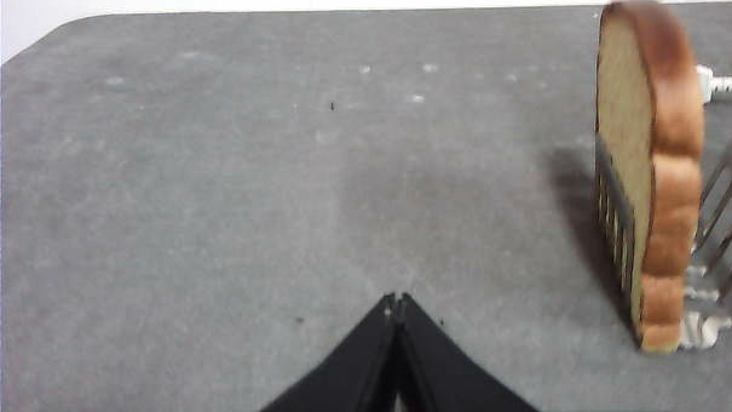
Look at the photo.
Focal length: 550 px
1. How far does the brown crust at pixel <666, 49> sit to either side of the jaws?
4.0 inches right
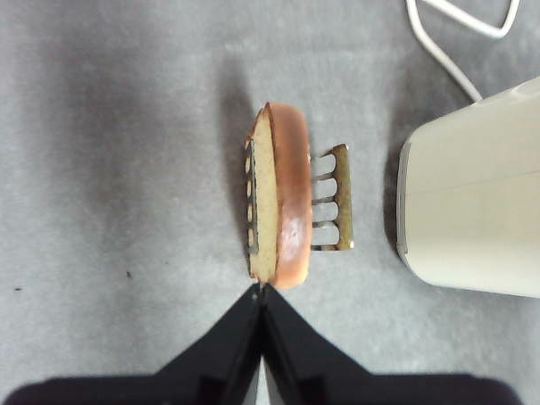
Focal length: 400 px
2. How far does the brown crust at pixel <291, 143> sit to either side of the jaws?
0.6 inches right
